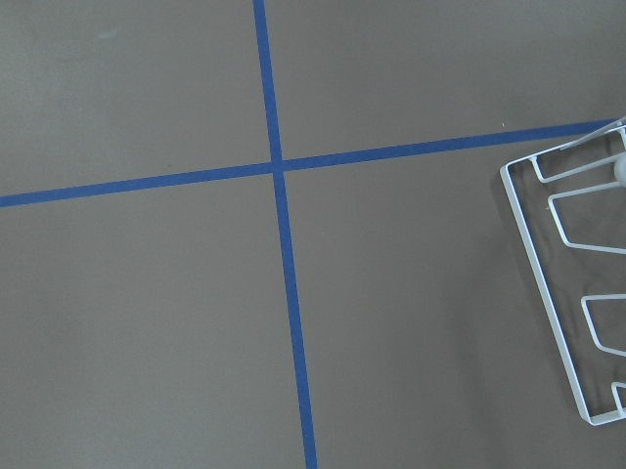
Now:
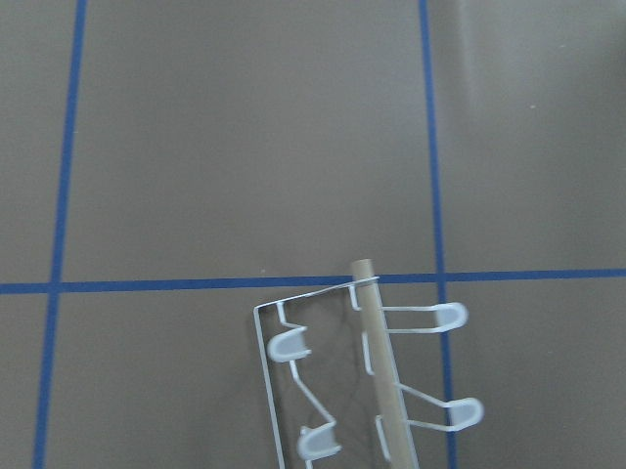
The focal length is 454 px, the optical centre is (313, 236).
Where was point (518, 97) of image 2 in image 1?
out of view
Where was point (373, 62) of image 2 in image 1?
out of view
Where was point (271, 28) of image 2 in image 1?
out of view
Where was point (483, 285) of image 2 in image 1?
out of view
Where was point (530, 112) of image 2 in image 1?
out of view
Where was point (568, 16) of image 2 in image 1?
out of view
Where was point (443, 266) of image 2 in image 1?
out of view
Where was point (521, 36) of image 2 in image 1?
out of view
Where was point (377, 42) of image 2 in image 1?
out of view
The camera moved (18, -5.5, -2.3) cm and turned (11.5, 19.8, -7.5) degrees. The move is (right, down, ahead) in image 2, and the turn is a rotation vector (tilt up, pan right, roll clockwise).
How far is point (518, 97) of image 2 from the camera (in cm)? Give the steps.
Same point in image 1: out of view, so can't triangulate
Depth ~ 55.6 cm
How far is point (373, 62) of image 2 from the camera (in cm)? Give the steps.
Same point in image 1: out of view, so can't triangulate
Depth ~ 54.4 cm
